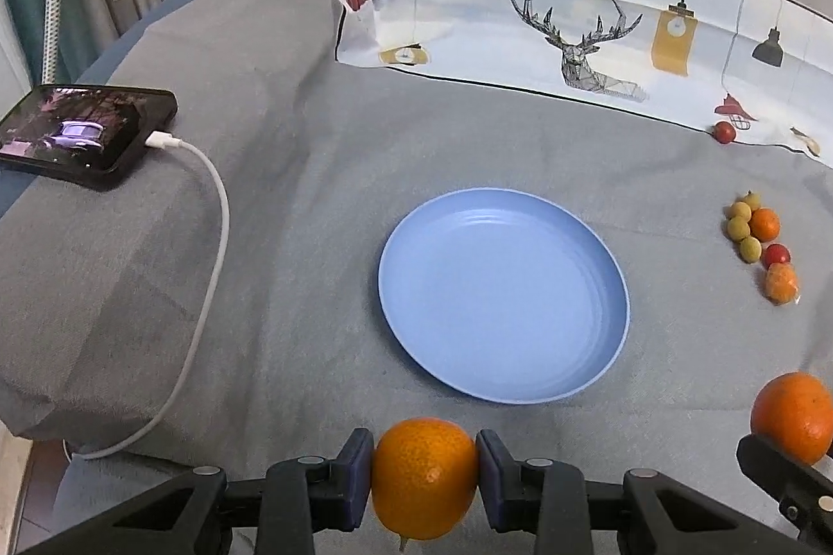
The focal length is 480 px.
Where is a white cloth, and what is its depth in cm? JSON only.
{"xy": [602, 18], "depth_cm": 54.2}
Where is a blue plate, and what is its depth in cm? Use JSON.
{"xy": [595, 338], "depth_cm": 35.4}
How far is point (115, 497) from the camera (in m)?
0.217
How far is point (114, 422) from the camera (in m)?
0.203
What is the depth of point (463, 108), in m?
0.494
